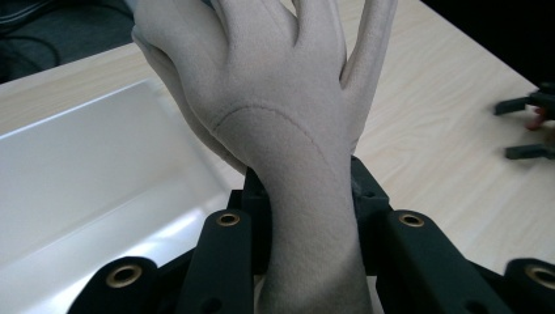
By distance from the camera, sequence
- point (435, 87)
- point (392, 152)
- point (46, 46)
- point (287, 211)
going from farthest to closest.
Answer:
point (46, 46)
point (435, 87)
point (392, 152)
point (287, 211)

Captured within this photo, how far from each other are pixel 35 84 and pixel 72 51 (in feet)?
4.289

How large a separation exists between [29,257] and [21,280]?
0.068 ft

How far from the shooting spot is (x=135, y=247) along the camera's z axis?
0.287m

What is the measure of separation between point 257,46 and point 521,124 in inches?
21.16

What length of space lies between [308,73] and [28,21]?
190.6cm

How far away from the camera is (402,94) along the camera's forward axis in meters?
0.444

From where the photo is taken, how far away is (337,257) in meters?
0.072

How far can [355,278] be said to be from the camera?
0.234 feet

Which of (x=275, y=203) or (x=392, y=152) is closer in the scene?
(x=275, y=203)

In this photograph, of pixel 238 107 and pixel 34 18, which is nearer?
pixel 238 107

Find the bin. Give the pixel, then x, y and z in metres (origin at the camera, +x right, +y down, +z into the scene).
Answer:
(98, 162), at (-0.182, 0.006, 0.287)

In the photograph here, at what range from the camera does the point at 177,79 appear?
0.111m

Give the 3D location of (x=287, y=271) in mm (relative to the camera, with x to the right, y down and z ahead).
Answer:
(2, 30, 73)

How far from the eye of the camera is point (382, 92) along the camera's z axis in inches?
17.36

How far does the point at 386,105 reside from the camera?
0.429 m

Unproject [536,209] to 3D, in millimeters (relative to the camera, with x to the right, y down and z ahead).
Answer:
(347, 71, 379)

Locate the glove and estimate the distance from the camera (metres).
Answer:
(288, 124), 0.086 metres

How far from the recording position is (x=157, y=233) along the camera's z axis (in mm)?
297
